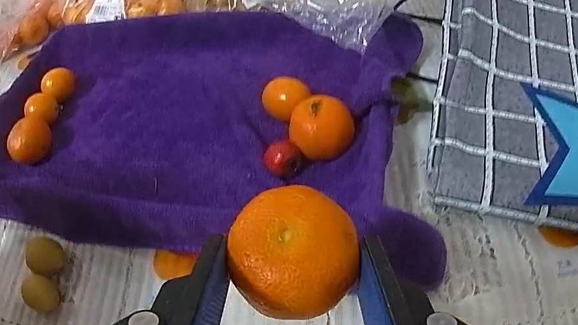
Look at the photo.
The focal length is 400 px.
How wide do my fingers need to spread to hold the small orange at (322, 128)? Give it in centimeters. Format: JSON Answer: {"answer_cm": 3.9}
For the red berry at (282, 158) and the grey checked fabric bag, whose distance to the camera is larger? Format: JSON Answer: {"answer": "grey checked fabric bag"}
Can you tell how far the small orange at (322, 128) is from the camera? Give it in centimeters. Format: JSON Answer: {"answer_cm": 24.6}
